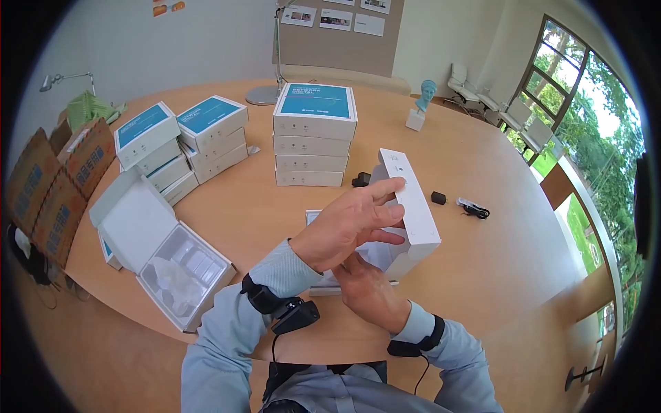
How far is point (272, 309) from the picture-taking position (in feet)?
0.79

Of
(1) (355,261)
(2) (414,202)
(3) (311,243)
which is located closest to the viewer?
(3) (311,243)

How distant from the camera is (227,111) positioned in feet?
1.56

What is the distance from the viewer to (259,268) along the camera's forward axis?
0.759 ft

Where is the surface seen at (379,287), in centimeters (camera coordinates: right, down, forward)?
(7.8, 12.4, 29.8)

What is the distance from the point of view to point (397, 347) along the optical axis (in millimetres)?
304

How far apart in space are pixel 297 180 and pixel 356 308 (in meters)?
0.35

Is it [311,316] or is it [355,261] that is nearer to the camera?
[311,316]

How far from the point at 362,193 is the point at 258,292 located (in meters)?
0.17

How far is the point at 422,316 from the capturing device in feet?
0.93

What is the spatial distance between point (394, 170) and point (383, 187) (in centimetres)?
6.6

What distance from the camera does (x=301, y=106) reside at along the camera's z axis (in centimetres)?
42.1

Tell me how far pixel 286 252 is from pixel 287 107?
1.068 ft

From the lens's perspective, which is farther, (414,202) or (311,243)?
(414,202)

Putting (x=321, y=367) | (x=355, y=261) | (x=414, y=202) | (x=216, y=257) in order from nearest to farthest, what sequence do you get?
1. (x=414, y=202)
2. (x=355, y=261)
3. (x=216, y=257)
4. (x=321, y=367)

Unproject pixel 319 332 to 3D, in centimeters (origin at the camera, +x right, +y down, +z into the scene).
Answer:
(-1.6, 23.8, 34.9)

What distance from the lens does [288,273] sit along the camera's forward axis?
0.748 feet

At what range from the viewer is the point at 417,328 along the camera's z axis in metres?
0.28

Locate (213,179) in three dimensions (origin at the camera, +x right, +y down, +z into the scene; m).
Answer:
(-0.329, -0.075, 0.543)

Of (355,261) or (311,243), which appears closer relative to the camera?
(311,243)

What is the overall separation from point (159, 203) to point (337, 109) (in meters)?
0.46

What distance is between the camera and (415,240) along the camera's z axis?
0.24 metres

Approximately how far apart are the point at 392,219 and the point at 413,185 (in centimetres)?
11.7
